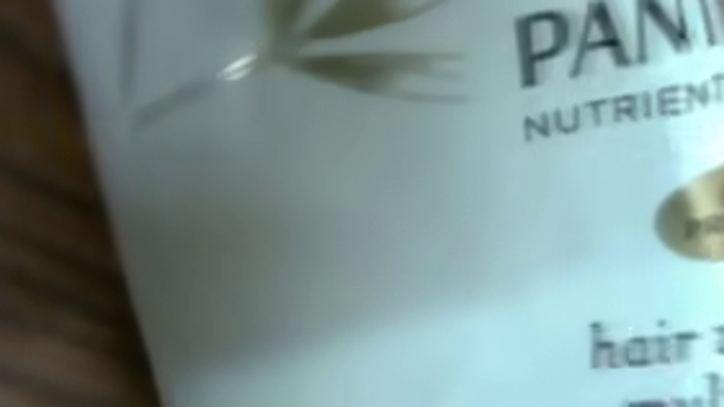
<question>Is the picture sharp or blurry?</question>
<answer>Rather blurry</answer>
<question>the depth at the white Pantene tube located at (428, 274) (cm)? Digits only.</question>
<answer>7.1</answer>
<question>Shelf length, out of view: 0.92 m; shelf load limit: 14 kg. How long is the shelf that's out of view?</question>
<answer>0.92 m</answer>
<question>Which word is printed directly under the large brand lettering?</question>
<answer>A word starting "NUTRIENT"</answer>
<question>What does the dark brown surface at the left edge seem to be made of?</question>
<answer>Wood, or something wood-look</answer>
